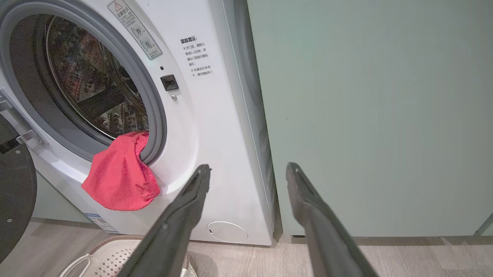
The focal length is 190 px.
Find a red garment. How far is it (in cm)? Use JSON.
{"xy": [120, 184], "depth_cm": 39.9}
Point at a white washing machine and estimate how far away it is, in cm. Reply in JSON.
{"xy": [146, 82], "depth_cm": 29.8}
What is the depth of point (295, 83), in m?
0.249
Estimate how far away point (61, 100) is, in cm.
43.5
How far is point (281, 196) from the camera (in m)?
0.382
